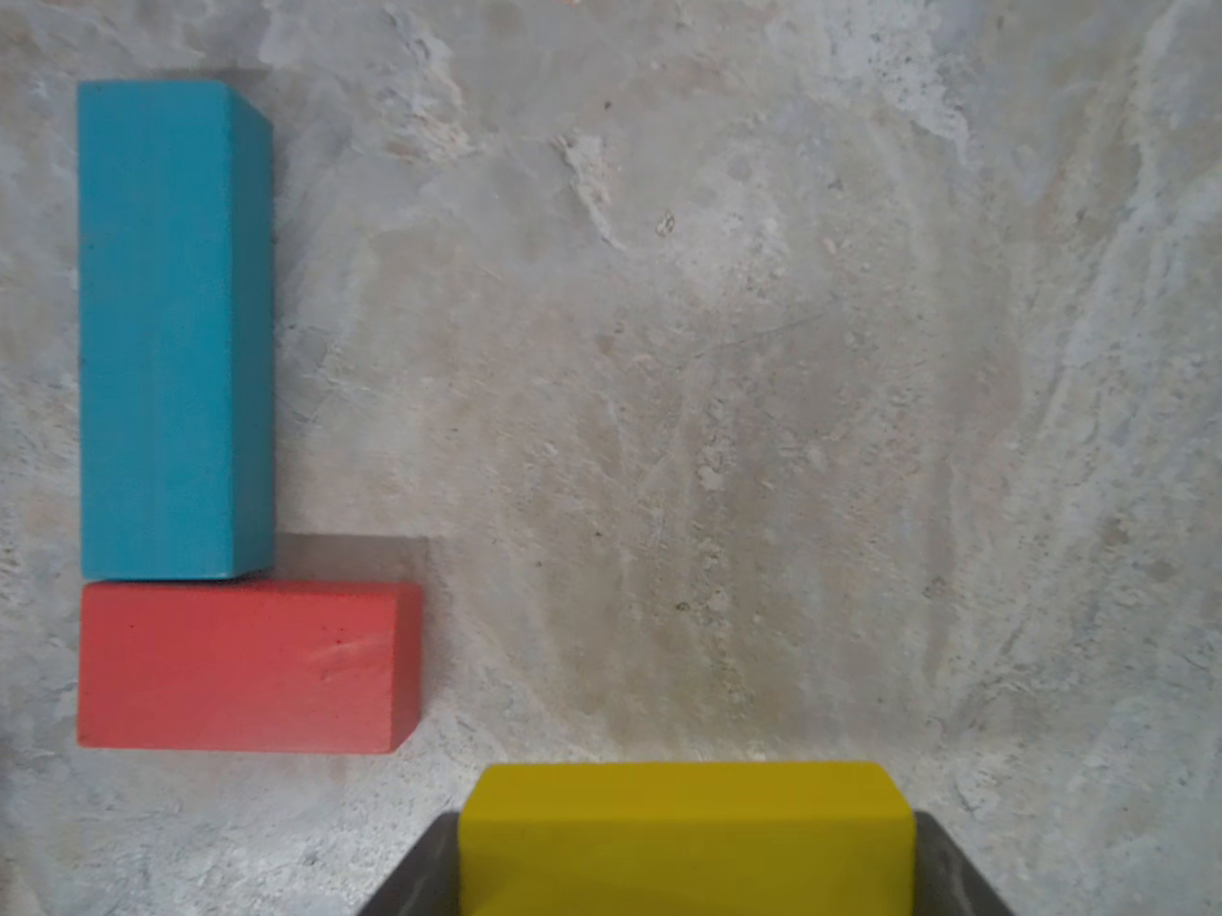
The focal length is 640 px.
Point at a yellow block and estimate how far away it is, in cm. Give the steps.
Pixel: (657, 886)
Edges: (460, 887), (911, 887)
Apparent size = 911 - 460 = 451 px
Physical size ~ 5.6 cm
Depth = focal length * physical size / apparent size = 640 * 5.6 / 451 = 7.9 cm
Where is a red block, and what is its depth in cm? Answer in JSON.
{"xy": [255, 664], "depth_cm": 12.6}
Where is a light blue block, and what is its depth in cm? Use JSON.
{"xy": [173, 138], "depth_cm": 12.6}
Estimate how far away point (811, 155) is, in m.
0.144
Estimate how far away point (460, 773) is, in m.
0.141
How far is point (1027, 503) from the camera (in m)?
0.146
